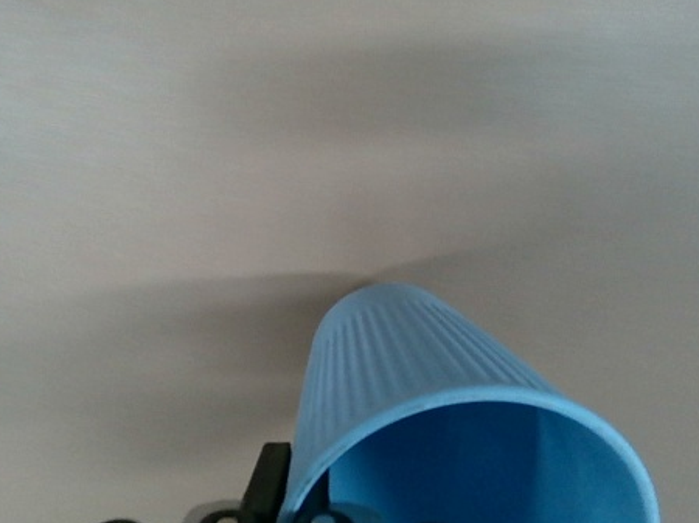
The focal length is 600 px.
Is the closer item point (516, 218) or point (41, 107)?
point (41, 107)

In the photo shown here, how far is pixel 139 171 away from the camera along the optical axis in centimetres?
21.5

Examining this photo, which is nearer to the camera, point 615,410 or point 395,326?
point 395,326

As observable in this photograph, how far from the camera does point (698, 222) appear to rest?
0.251 m

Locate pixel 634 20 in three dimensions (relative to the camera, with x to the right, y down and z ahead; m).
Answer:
(0.105, -0.089, 0.226)

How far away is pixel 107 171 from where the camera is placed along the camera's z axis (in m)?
0.213

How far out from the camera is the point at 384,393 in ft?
0.424

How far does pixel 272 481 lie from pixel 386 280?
4.43 inches

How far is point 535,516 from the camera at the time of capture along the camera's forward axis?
6.76 inches

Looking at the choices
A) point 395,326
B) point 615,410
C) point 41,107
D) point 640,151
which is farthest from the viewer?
point 615,410

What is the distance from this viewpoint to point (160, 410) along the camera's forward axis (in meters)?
0.239

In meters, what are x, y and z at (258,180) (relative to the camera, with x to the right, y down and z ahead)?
(-0.034, -0.030, 0.221)

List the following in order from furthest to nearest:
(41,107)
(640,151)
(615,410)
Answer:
(615,410) > (640,151) > (41,107)

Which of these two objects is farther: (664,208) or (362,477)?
(664,208)

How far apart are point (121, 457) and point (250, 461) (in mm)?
53

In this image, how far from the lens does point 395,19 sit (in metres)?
0.214

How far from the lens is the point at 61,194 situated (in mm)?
213

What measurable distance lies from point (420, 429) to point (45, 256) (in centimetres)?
15.5

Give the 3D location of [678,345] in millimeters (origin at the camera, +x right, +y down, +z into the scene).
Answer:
(143, 37, 265)

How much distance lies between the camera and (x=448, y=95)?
0.223 meters

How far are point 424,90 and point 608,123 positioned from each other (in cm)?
7.4

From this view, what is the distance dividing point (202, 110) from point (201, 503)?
161mm

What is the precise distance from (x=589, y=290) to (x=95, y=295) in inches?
7.77
